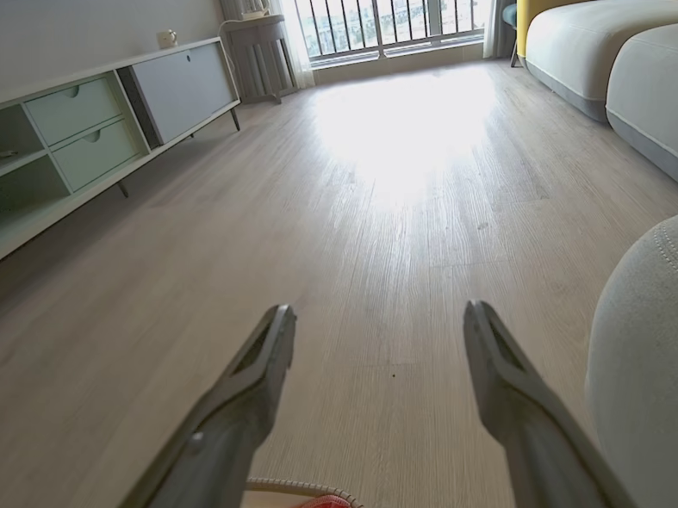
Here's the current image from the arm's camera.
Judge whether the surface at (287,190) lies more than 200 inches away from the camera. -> No.
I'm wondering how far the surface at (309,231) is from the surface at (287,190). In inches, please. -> 15.3 inches.
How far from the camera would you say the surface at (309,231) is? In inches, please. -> 50.4 inches.
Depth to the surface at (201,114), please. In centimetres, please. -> 217.8 centimetres.
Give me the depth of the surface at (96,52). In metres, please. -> 2.059 metres.
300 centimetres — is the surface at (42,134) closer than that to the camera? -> Yes.
